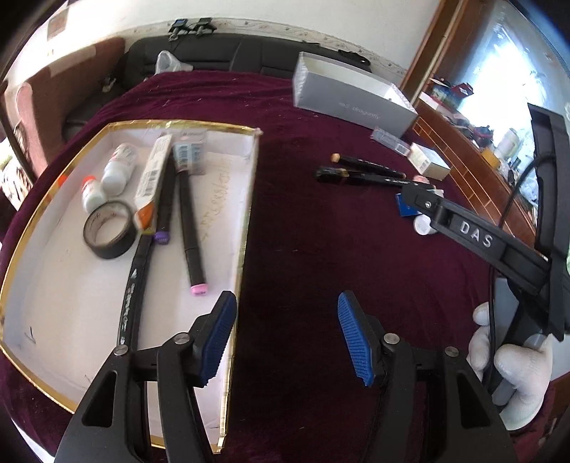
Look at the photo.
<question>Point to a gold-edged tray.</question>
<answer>(245, 199)</answer>
